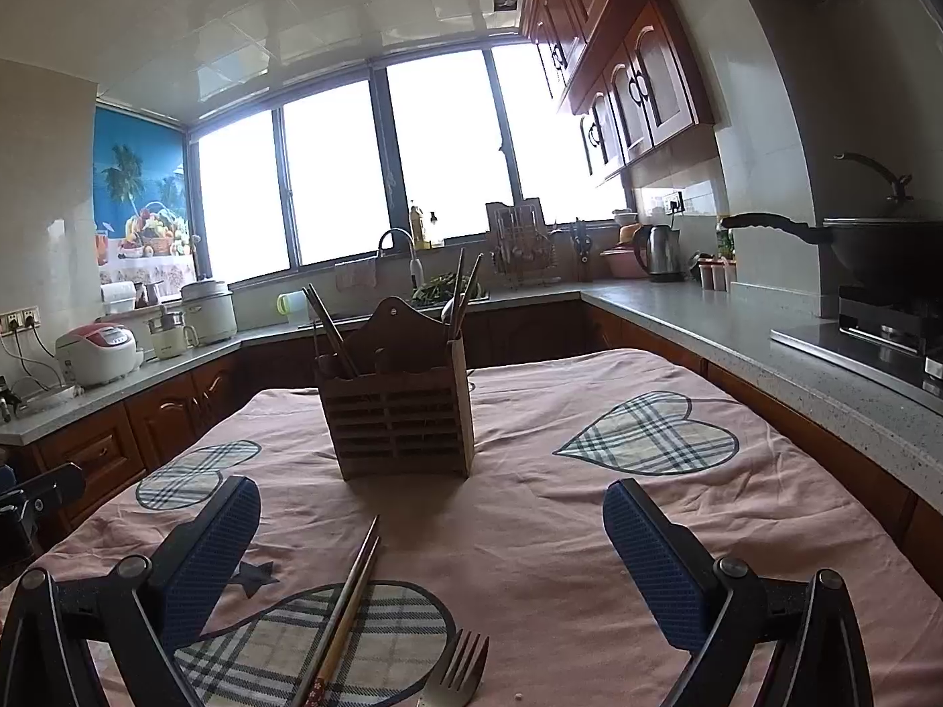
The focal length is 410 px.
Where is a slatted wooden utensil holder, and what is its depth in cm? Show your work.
Pixel: (388, 421)
Opposite edges: (392, 299), (397, 473)
Apparent span = sqrt((397 - 392)^2 + (473 - 299)^2) = 174 px
Actual span: about 18.8 cm
Distance from the camera = focal length * actual span / apparent span = 410 * 18.8 / 174 = 44.3 cm
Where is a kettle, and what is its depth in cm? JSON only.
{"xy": [656, 245], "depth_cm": 138.0}
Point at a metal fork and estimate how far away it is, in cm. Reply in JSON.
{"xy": [452, 684], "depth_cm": 17.0}
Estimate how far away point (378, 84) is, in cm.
202.9
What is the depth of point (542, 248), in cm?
178.6
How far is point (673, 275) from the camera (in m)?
1.362
